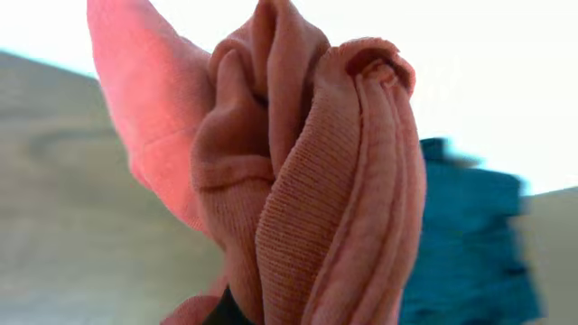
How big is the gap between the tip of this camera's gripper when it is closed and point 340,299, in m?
0.03

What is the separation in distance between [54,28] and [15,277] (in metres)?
0.24

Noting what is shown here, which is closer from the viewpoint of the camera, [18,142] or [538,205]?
[18,142]

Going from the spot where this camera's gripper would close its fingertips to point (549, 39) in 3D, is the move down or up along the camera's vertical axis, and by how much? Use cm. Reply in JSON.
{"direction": "up", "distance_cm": 14.0}

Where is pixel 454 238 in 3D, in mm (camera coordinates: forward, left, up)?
(368, -213, -98)

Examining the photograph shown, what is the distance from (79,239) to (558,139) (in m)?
0.59

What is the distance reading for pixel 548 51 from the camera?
0.856ft

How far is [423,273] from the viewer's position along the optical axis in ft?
1.12

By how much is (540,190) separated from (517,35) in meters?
0.44

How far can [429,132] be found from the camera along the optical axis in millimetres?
400

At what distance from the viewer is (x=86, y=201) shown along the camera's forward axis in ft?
1.01

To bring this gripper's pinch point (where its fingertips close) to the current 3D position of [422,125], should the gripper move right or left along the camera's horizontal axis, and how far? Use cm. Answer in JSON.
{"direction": "right", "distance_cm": 18.1}

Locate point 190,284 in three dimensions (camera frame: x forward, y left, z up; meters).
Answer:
(0.319, 0.105, -0.135)

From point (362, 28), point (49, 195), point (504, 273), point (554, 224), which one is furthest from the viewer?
point (554, 224)

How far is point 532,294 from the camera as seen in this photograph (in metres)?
0.36

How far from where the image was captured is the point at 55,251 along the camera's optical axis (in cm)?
28.4

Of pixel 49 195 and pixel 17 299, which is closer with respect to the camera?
pixel 17 299

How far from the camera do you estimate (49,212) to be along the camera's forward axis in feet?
0.96

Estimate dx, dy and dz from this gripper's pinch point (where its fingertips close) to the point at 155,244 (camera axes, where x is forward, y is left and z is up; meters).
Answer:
(0.224, 0.143, -0.056)

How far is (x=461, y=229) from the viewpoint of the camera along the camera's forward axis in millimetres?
373

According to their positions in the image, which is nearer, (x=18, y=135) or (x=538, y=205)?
(x=18, y=135)

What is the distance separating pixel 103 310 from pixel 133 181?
0.13 m

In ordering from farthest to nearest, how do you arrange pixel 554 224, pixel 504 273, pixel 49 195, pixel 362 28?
pixel 554 224 → pixel 504 273 → pixel 49 195 → pixel 362 28

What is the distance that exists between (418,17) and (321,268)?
9.68 inches

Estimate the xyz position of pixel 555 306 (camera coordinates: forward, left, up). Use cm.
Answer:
(52.1, -48.2, -26.0)

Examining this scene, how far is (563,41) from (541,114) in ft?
0.39

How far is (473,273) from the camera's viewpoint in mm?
360
